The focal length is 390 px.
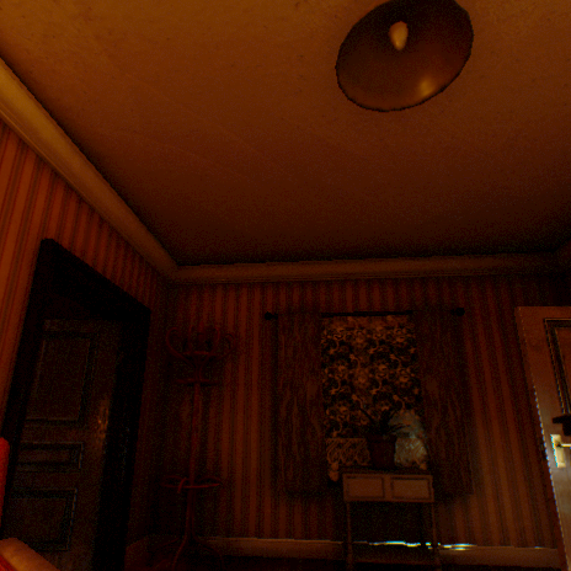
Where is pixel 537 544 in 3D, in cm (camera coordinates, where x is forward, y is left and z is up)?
(372, -242, -251)

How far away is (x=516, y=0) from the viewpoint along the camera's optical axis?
2013 mm

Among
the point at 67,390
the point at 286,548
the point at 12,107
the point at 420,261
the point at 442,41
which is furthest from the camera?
the point at 420,261

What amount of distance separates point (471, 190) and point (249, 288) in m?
2.65

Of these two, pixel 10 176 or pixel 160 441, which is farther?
pixel 160 441

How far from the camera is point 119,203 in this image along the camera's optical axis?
11.6ft

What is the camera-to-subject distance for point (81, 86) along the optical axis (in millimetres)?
2453

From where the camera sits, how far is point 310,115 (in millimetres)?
2682

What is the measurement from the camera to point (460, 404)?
4.12m

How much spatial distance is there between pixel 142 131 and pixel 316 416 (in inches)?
124

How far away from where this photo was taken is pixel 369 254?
4.70 metres

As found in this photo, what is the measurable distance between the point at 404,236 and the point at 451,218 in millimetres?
517

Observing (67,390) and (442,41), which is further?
(67,390)

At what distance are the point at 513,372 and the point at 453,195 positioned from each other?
214 centimetres

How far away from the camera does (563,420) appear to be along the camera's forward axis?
4.53 ft

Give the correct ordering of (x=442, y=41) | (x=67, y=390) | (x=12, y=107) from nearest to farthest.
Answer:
(x=442, y=41) < (x=12, y=107) < (x=67, y=390)

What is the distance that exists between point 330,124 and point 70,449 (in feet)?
11.5

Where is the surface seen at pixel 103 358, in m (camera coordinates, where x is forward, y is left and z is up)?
(3.76, 1.77, -0.72)

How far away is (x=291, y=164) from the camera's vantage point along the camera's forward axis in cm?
315

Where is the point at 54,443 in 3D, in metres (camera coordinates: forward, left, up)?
(3.46, 2.10, -1.44)

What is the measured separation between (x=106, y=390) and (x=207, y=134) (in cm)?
250

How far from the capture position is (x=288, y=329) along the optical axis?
4558mm
